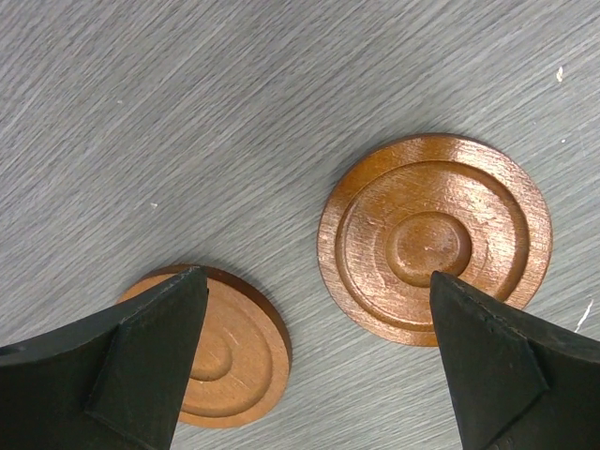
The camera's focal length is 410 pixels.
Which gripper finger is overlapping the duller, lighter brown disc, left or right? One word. Left
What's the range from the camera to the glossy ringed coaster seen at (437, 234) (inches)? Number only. 7.7
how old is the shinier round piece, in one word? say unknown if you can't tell Unknown
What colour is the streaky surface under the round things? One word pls Grey
